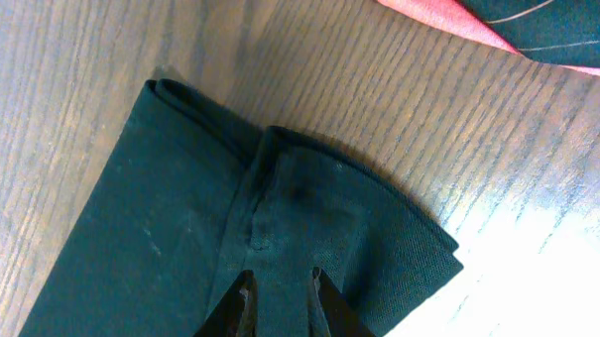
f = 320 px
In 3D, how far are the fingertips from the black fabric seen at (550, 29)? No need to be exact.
13 centimeters
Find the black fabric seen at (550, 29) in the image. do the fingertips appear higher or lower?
lower
